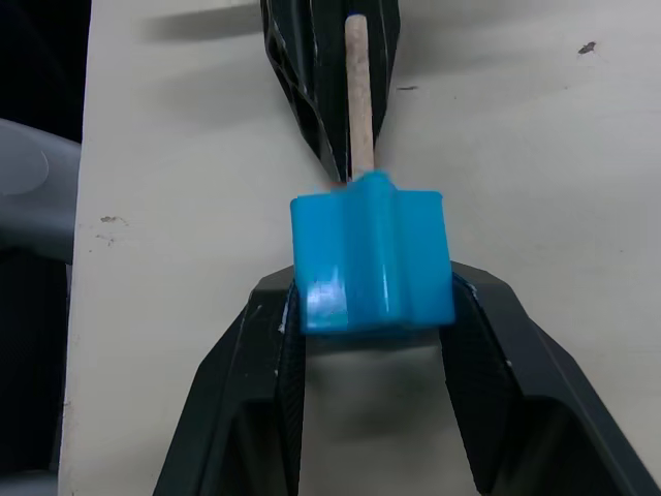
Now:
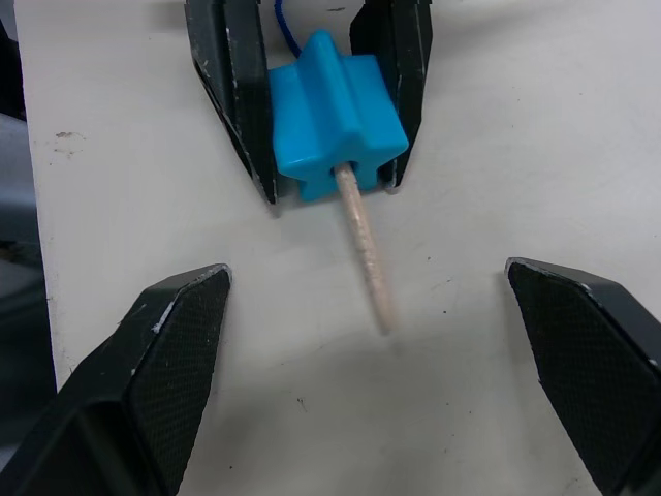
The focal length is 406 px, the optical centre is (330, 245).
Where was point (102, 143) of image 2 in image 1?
[144, 230]
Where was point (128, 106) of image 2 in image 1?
[175, 191]
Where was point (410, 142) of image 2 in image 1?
moved
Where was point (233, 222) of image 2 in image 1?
hidden
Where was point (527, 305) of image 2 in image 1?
on the gripper
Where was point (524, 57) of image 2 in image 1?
[627, 152]
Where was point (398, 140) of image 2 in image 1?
moved
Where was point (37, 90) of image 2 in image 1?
[92, 169]
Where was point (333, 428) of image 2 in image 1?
out of view
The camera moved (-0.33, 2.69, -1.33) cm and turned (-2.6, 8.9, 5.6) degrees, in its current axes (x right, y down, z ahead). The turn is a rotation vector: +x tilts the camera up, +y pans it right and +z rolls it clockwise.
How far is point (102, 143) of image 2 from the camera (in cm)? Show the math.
In image 1: (144, 230)
Lens distortion: small
Corrected for the turn = (144, 230) rotated by (2.6, -8.9, -5.6) degrees = (59, 233)
Disparity in y = 233 - 143 = 90 px
Pixels from centre = 233 - 245 = -12 px
Depth = (focal length * move down - pixels from centre * move ahead) / disparity = (406 * 2.69 - (-12) * (-1.33)) / 90 = (1092.14 - 15.96) / 90 = 1076.18 / 90 = 12.0 cm
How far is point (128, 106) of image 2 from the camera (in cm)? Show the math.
In image 1: (175, 191)
Lens distortion: small
Corrected for the turn = (175, 191) rotated by (2.6, -8.9, -5.6) degrees = (90, 187)
Disparity in y = 187 - 106 = 81 px
Pixels from centre = 187 - 245 = -58 px
Depth = (focal length * move down - pixels from centre * move ahead) / disparity = (406 * 2.69 - (-58) * (-1.33)) / 81 = (1092.14 - 77.14) / 81 = 1015 / 81 = 12.5 cm
